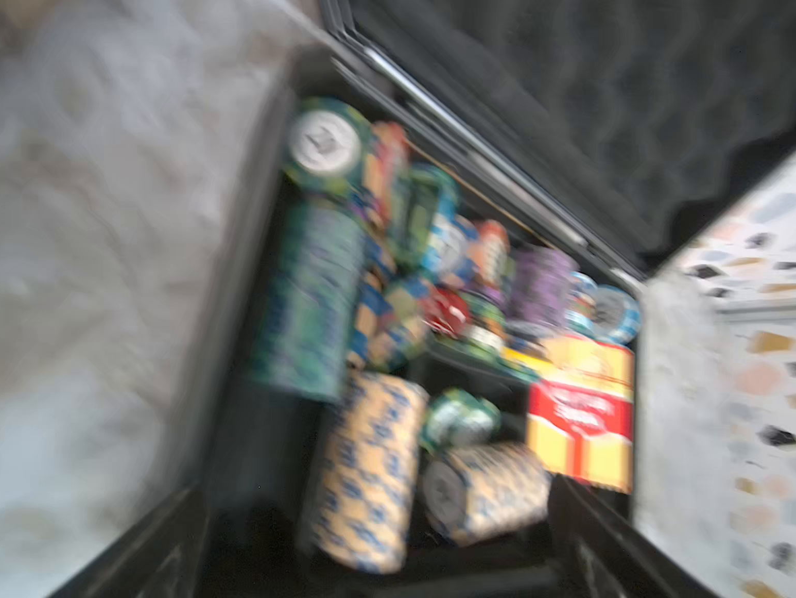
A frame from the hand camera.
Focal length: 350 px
[INFO] lateral correction for the lid near (636, 96): Right.
[INFO] the lid near (636, 96) axial distance ahead of gripper: 166 millimetres.
[INFO] wrist image vertical delta from the gripper axis to the lid near (636, 96): Up 96 millimetres.
